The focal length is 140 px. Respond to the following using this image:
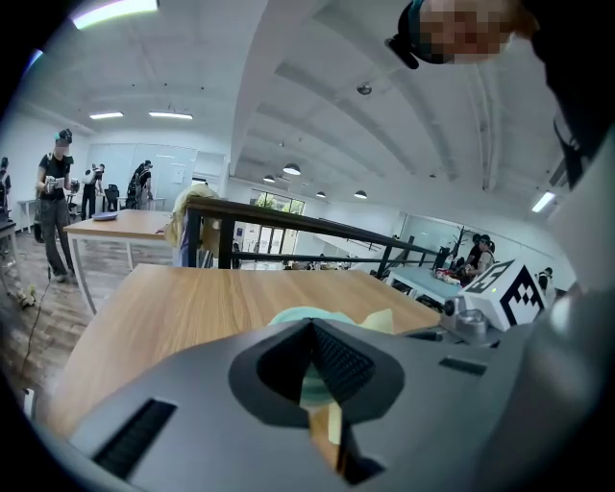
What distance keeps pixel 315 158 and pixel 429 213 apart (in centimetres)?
476.7

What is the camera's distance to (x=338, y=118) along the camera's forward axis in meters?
2.797

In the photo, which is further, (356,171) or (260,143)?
(356,171)

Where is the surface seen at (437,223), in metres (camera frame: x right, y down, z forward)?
(5.050, -0.997, 4.484)

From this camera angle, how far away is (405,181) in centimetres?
474.5

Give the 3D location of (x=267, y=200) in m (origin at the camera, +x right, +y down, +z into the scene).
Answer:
(-1.817, -2.223, 6.303)

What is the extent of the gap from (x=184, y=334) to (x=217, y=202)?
0.472 meters

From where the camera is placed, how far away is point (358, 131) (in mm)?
3090

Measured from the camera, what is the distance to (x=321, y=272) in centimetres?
75.4

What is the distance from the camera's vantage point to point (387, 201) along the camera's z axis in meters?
5.355

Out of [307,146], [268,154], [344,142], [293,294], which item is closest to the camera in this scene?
[293,294]

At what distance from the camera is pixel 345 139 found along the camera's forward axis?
3637 mm

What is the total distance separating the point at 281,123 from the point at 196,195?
14.118 feet

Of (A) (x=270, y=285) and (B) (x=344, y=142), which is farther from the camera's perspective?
(B) (x=344, y=142)

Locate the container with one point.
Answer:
(293, 316)

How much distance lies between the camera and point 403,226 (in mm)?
5795

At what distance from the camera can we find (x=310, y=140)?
3945 millimetres

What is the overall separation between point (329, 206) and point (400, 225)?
3406mm
